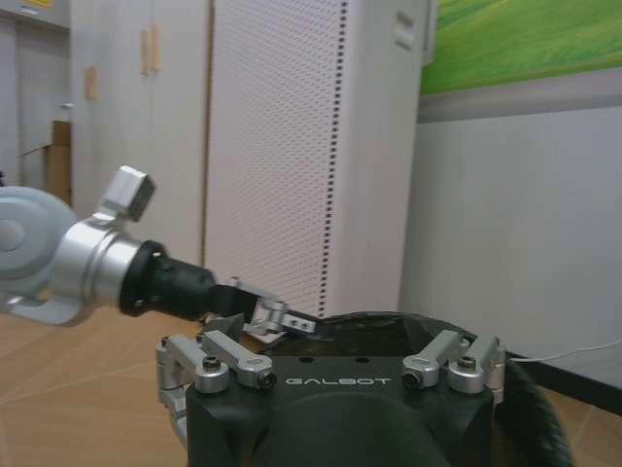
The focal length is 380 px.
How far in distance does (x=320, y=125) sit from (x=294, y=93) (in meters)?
0.123

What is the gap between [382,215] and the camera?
91.4 centimetres

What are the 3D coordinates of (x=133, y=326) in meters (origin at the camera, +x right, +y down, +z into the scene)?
(-0.546, 0.284, 1.200)

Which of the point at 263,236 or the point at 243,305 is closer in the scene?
the point at 243,305

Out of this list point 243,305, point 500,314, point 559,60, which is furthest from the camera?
point 500,314

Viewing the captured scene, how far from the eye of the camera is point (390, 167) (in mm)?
906

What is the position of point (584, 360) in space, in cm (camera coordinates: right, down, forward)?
(68.2, 30.2, 92.2)

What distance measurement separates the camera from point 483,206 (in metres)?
1.064

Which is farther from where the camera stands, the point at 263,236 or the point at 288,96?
the point at 263,236

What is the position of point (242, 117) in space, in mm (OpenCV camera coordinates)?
(-177, -334, 1060)

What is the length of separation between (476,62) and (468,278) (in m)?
0.608

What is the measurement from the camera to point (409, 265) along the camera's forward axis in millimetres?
1242

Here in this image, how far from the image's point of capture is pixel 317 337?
0.336m

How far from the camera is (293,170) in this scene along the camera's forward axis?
92.3 cm

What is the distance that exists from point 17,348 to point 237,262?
63.0cm

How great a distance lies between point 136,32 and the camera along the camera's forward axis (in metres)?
1.502

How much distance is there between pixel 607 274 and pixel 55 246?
1071 millimetres

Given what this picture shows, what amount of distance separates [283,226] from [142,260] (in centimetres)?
64.2

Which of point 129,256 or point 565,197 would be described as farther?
point 565,197

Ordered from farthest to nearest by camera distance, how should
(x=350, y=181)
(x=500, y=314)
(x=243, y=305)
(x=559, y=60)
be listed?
(x=500, y=314)
(x=559, y=60)
(x=350, y=181)
(x=243, y=305)

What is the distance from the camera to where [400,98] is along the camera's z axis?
2.958 feet

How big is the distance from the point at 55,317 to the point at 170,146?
1.146 m

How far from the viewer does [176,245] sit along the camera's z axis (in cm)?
137.0
